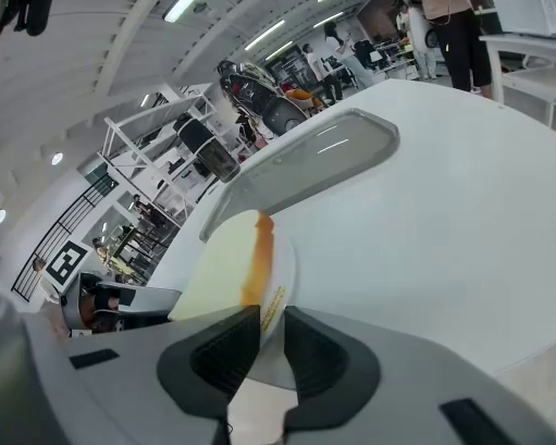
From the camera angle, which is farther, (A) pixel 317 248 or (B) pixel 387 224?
(A) pixel 317 248

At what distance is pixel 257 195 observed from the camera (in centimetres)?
29.1

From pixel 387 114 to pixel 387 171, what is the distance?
0.539 feet

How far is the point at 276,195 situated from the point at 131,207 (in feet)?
26.599

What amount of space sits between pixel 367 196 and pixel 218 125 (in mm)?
3490

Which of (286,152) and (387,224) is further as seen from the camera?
(286,152)

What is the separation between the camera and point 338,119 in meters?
0.317

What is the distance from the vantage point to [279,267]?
128mm

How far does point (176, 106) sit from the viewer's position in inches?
80.60

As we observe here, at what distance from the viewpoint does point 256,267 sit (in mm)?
123

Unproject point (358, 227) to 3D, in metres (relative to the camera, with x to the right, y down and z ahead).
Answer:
(0.066, 0.004, 0.126)

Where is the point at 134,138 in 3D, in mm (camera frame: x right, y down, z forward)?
(-2054, -1220, 1747)

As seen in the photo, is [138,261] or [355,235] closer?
[355,235]

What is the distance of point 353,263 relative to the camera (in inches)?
4.33

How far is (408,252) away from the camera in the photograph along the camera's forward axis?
9.0 centimetres

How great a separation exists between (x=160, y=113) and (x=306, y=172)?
109.98 inches

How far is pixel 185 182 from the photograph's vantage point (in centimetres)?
183.1

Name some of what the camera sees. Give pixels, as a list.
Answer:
- bread (226, 266)
